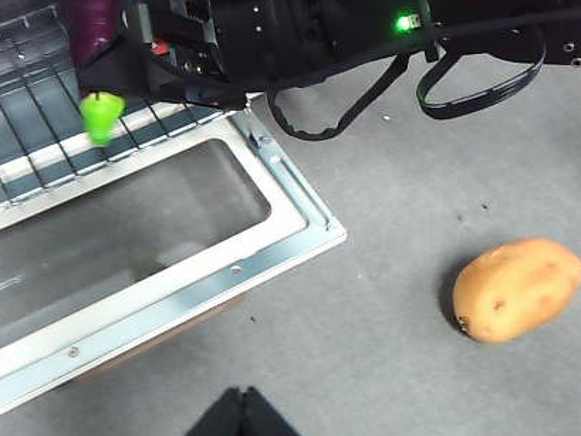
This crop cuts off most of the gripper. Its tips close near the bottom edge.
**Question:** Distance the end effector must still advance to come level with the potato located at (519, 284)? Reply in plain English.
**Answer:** Around 30.0 cm to go.

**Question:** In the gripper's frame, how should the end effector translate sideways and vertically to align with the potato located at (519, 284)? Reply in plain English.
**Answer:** Go 18.5 cm to the right and 8.4 cm down.

